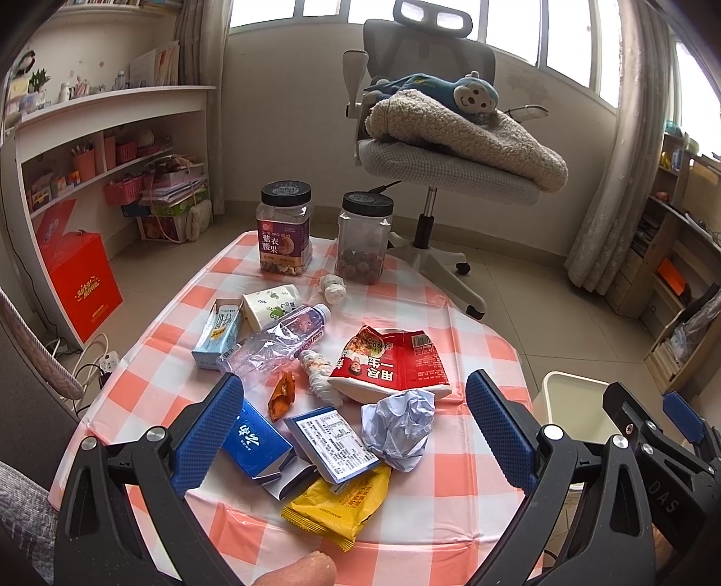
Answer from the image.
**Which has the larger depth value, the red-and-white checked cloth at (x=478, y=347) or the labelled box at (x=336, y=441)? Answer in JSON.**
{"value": "red-and-white checked cloth"}

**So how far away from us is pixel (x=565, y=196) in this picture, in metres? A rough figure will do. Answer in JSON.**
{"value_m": 1.12}

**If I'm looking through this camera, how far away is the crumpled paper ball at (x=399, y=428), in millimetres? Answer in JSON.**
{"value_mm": 244}

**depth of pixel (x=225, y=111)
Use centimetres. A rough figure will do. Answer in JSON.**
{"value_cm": 104}

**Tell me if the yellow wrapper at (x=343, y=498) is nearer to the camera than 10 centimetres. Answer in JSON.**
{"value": false}

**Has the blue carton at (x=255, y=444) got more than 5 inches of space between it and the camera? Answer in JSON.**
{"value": true}

